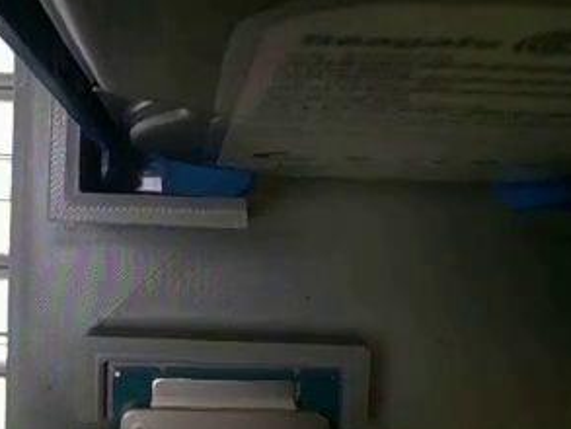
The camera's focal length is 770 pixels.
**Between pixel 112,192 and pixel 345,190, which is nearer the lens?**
pixel 112,192

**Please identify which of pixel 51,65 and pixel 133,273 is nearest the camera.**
pixel 51,65

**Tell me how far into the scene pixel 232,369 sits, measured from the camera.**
154 mm

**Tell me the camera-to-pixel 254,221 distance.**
162 mm

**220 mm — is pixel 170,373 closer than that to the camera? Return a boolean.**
true

